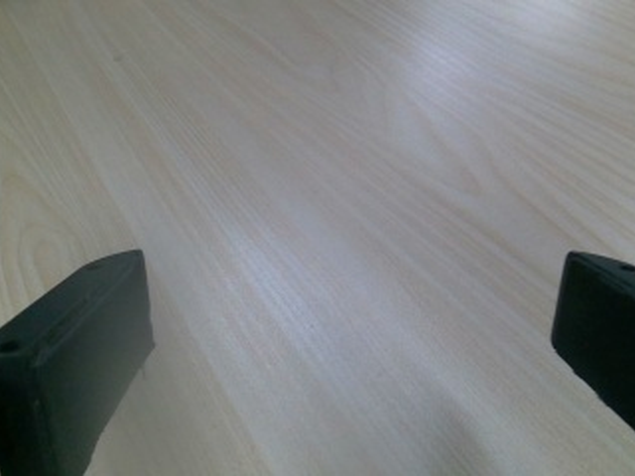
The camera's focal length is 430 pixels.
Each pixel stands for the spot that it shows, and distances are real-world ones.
Prompt: How far is pixel [590, 221] away from pixel [221, 229]?
Response: 15.1cm

Prompt: What distance is pixel [520, 342] from the camera at?
Response: 14.8cm

Prompt: am i right that pixel [221, 229] is further from camera than pixel [451, 393]
Answer yes or no.
Response: yes

